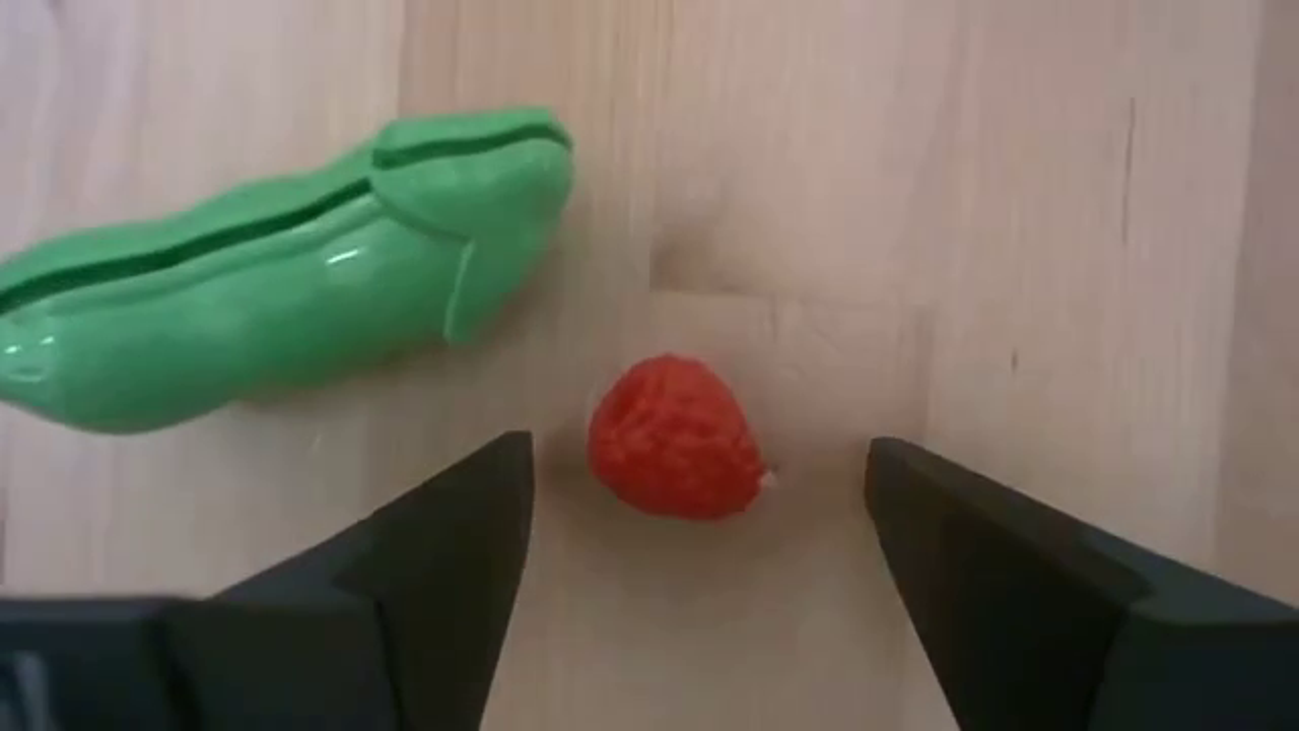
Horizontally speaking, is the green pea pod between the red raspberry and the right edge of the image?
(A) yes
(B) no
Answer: B
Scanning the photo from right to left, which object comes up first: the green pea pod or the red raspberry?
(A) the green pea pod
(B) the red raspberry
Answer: B
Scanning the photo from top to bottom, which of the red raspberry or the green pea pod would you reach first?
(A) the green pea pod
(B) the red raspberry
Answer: A
